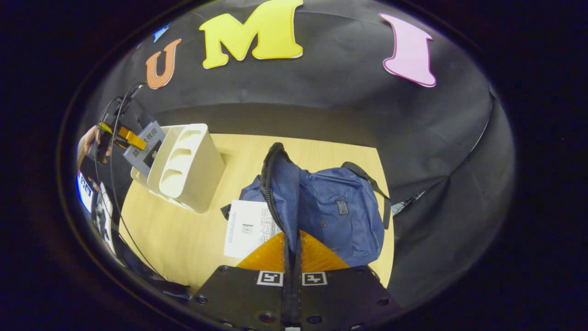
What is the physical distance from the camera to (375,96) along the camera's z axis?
1.062 ft

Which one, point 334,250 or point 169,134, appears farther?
point 169,134

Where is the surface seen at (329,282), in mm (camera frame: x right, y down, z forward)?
(20, 61, 59)

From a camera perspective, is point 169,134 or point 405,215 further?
point 405,215

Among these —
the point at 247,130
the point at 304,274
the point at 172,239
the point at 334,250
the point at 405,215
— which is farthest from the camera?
the point at 405,215

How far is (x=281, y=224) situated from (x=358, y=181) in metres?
0.346

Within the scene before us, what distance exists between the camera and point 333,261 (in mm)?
85

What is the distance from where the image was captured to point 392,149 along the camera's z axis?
0.497m

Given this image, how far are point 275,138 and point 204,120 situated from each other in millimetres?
342

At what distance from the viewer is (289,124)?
1.710ft

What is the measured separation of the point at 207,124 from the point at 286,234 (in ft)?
2.209

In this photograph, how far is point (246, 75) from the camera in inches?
13.83

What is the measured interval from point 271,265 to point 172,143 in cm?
55.1

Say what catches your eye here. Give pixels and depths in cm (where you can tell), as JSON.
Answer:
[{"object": "white book", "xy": [248, 227]}, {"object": "blue schoolbag", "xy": [330, 211], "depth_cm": 37.7}]

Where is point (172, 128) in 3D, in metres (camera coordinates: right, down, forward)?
(-0.407, -0.198, 0.375)

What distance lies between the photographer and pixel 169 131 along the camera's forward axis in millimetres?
369

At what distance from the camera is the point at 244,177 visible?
499 millimetres

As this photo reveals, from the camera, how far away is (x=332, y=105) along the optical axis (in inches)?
15.56
